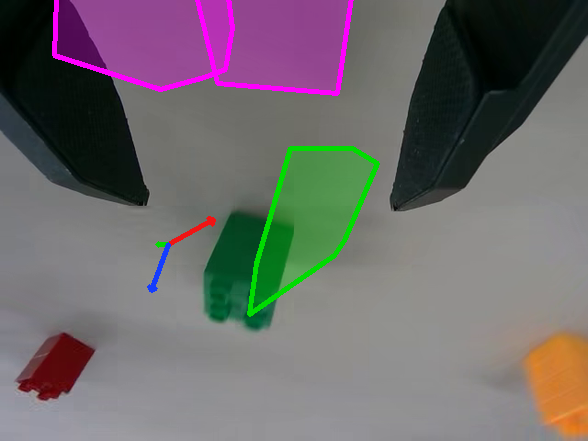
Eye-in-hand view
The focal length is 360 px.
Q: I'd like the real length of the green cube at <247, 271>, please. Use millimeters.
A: 46 millimeters.
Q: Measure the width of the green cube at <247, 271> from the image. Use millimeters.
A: 30 millimeters.
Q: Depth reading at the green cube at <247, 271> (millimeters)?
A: 143 millimeters.
